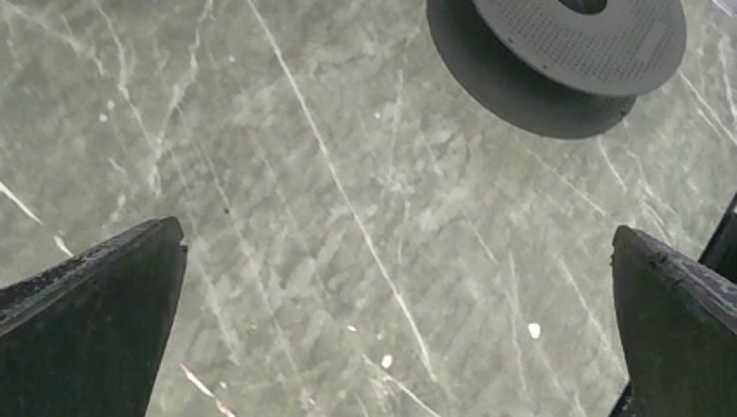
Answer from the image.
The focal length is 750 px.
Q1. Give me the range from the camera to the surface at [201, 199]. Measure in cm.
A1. 46.4 cm.

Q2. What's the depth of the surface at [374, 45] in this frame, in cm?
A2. 55.2 cm.

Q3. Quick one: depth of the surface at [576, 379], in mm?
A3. 493 mm.

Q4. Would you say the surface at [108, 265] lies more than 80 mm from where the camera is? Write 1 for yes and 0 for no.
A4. 1

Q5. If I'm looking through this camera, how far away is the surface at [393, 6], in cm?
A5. 57.5 cm.

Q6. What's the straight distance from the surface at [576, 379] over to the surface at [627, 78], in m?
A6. 0.216 m.

